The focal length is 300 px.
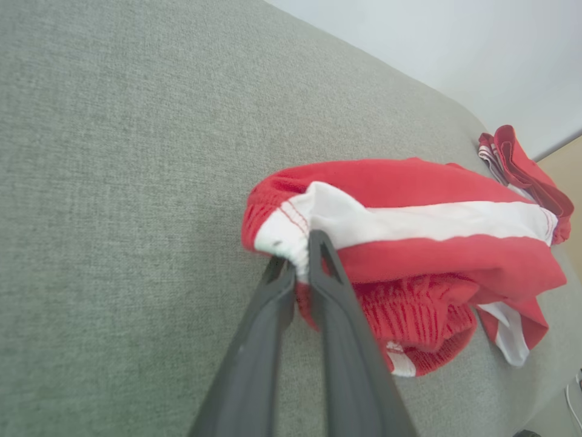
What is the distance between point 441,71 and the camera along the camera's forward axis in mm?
696

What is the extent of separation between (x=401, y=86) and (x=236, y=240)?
370 millimetres

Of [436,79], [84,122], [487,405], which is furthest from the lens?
[436,79]

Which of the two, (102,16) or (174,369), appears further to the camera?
(102,16)

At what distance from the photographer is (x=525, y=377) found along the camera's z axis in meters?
0.253

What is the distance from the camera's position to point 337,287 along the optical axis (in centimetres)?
7.8

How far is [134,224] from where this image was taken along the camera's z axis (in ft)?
0.431

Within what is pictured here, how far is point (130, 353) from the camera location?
111 millimetres

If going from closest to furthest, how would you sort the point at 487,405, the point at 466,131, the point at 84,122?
1. the point at 84,122
2. the point at 487,405
3. the point at 466,131

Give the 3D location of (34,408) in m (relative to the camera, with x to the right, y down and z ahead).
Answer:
(-0.084, 0.062, 0.091)

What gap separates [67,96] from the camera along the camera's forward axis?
0.142 meters

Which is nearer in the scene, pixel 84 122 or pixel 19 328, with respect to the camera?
pixel 19 328

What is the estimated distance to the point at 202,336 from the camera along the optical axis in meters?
0.126

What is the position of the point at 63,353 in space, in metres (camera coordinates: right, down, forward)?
(-0.080, 0.048, 0.101)

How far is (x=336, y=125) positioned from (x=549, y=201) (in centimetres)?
33.0

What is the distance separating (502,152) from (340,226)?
0.422 m

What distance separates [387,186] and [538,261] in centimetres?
11.9

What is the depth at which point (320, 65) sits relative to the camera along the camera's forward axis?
0.988ft

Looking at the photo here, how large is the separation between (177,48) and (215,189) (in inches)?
4.27

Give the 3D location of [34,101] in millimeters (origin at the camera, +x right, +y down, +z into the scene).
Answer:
(-116, -53, 133)

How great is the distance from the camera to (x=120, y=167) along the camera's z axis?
139mm

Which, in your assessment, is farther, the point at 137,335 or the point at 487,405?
the point at 487,405

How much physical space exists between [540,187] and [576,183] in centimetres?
104.6
